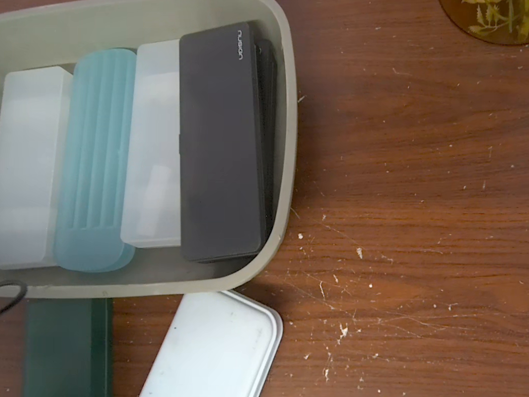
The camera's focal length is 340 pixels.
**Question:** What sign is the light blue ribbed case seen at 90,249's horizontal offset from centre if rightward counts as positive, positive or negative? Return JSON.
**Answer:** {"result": "negative"}

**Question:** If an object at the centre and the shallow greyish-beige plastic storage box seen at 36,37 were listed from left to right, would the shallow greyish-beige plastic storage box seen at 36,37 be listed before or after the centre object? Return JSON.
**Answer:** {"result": "before"}

